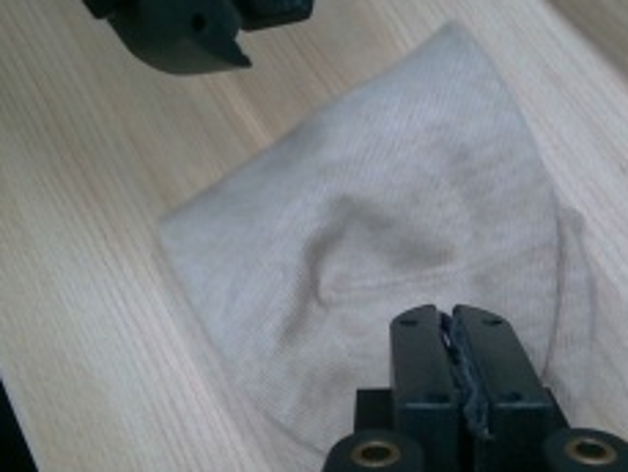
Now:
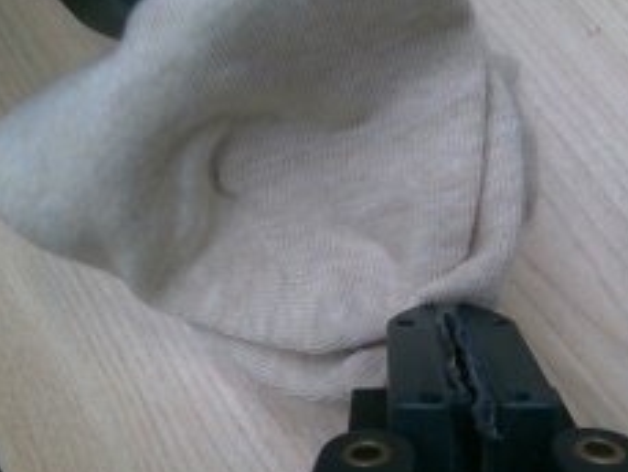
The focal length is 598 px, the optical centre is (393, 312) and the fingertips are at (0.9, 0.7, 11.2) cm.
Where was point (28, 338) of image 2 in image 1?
[98, 404]
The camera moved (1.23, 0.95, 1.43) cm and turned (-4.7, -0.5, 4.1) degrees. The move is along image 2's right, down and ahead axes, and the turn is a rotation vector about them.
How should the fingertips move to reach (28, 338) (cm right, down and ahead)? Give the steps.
In image 1: (98, 404)
Lens distortion: small
Without the rotation = (98, 404) rotated by (4.7, 0.5, -4.1) degrees = (113, 374)
Shift in x = 113 - 28 = 85 px
Pixels from centre = 113 - 393 = -280 px
Depth = (focal length * move right - pixels from centre * move ahead) / shift = (598 * 1.23 - (-280) * 1.43) / 85 = (735.54 - (-400.4)) / 85 = 1135.94 / 85 = 13.4 cm
Right of the camera = (x - centre x) * depth / focal length = (28 - 393) * 13.4 / 598 = -8.2 cm
Down from the camera = (y - centre y) * depth / focal length = (338 - 312) * 13.4 / 598 = 0.6 cm
From the fingertips = (right, down, depth) - fingertips = (-8.2, 0.6, 13.4) - (0.9, 0.7, 11.2) = (-9.1, -0.1, 2.2) cm
Between the fingers? no
